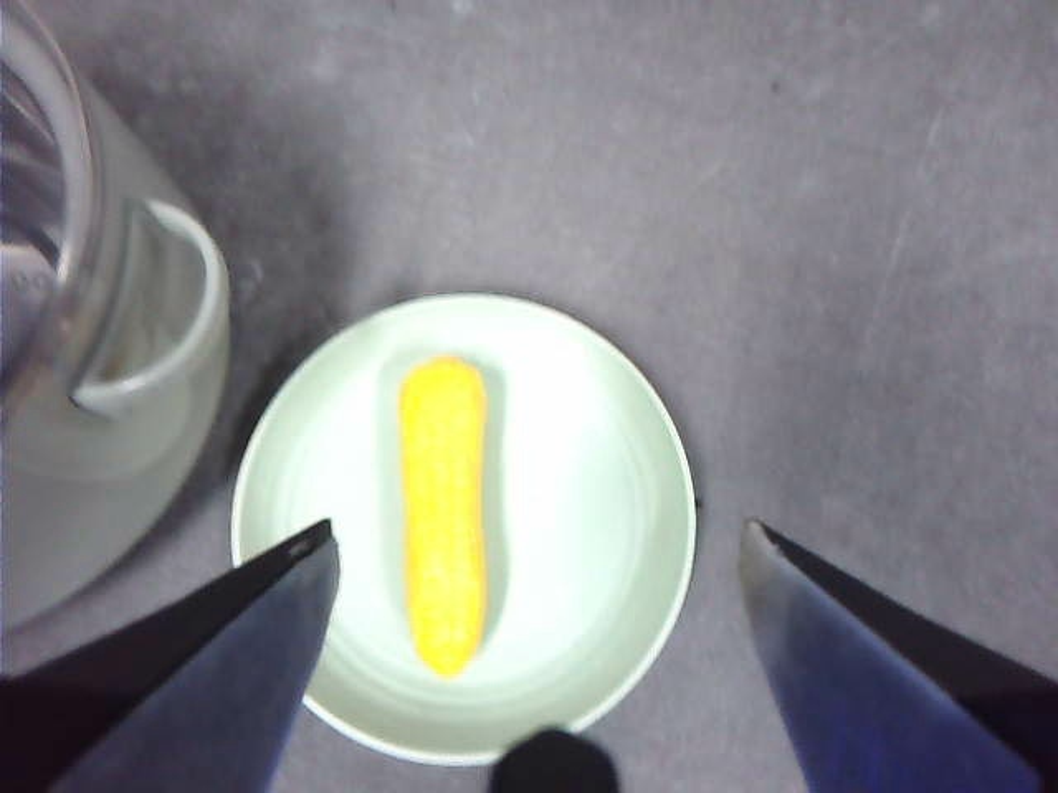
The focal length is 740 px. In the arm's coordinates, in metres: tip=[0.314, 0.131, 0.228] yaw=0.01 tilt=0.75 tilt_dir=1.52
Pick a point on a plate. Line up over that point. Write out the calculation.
Plate: at (586, 494)
Going straight down, the gripper lands at: (506, 626)
Gap right in the picture ≈ 0.036 m
Gap up in the picture ≈ 0.060 m
Picture right, in the arm's axes = (cos(yaw), sin(yaw)) = (cos(0.01), sin(0.01)) = (1.000, 0.010)
Picture up, in the arm's axes = (-sin(yaw), cos(yaw)) = (-0.010, 1.000)
Move = gap right · picture right + gap up · picture up = 0.036 · (1.000, 0.010) + 0.060 · (-0.010, 1.000) = (0.035, 0.060) m
Goal = tip + move = (0.314, 0.131) + (0.035, 0.060) = (0.349, 0.191) m
Length of the move = √(0.035² + 0.060²) = 0.069 m
Already lined up (within 0.02 m)? 0.069 ≥ 0.02, so no
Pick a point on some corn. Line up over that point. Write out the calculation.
Corn: at (442, 395)
Going straight down, the gripper lands at: (506, 626)
Gap right in the picture ≈ -0.032 m
Gap up in the picture ≈ 0.093 m
Picture right, in the arm's axes = (cos(yaw), sin(yaw)) = (cos(0.01), sin(0.01)) = (1.000, 0.010)
Picture up, in the arm's axes = (-sin(yaw), cos(yaw)) = (-0.010, 1.000)
Move = gap right · picture right + gap up · picture up = -0.032 · (1.000, 0.010) + 0.093 · (-0.010, 1.000) = (-0.033, 0.093) m
Goal = tip + move = (0.314, 0.131) + (-0.033, 0.093) = (0.281, 0.224) m
Length of the move = √((-0.033)² + 0.093²) = 0.099 m
Already lined up (within 0.02 m)? 0.099 ≥ 0.02, so no
